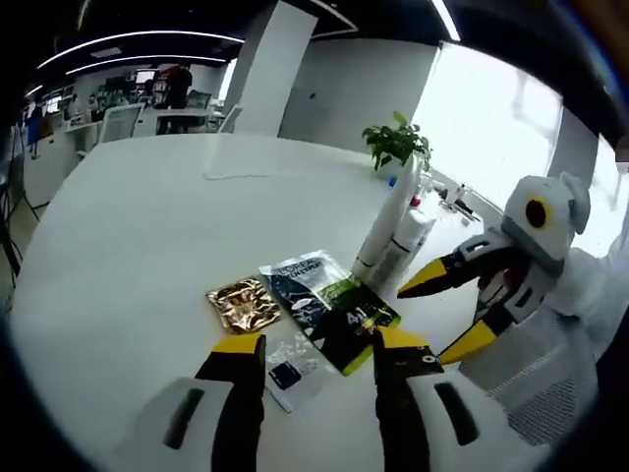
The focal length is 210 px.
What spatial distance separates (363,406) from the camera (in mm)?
141

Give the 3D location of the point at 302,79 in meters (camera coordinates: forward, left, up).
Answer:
(3.038, 0.298, 2.885)

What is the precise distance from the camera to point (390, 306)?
0.867ft

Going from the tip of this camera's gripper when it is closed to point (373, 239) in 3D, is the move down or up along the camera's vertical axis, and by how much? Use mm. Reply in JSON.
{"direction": "up", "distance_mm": 46}

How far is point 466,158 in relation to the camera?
1.811 meters

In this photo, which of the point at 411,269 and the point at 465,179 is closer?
the point at 411,269

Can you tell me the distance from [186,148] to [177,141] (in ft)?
0.497

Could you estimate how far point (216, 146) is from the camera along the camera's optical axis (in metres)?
0.672

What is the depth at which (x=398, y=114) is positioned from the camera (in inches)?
36.55

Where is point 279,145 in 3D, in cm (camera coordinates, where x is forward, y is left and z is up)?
(94.1, 19.0, 44.4)

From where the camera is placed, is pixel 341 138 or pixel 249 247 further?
pixel 341 138

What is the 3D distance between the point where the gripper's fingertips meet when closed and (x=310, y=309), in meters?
0.101

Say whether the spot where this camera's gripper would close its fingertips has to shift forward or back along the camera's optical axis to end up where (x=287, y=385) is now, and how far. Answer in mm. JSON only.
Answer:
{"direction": "forward", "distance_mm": 21}

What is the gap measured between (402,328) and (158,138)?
1.041m

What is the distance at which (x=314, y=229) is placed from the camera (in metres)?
0.374

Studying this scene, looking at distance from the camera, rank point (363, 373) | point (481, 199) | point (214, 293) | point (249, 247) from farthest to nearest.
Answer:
point (481, 199)
point (249, 247)
point (214, 293)
point (363, 373)

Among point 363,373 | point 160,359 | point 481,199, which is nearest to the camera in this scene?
point 160,359

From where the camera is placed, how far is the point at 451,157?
1.933m

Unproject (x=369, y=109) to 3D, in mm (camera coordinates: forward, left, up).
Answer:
(2450, -705, 1749)

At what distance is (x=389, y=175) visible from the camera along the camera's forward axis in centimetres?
96.9

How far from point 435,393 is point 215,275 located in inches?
9.33

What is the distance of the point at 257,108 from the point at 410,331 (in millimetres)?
3036

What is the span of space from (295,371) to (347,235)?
0.901 ft

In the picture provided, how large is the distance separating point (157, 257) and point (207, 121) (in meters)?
3.289

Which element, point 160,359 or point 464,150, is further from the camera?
point 464,150

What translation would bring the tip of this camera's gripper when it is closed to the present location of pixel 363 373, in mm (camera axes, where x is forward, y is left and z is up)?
(49, -48, -88)

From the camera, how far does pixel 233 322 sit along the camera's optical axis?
0.595 ft
